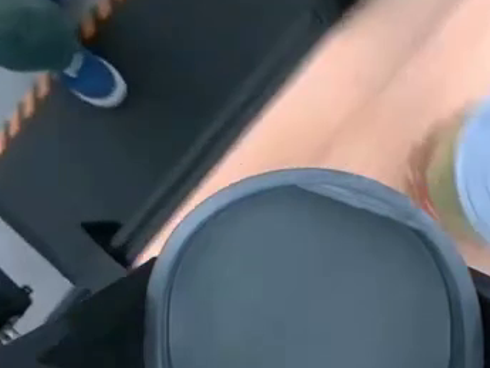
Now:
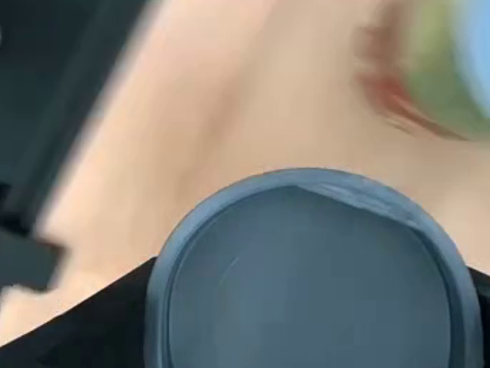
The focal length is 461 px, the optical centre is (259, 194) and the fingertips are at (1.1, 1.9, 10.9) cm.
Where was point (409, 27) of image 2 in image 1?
[435, 150]
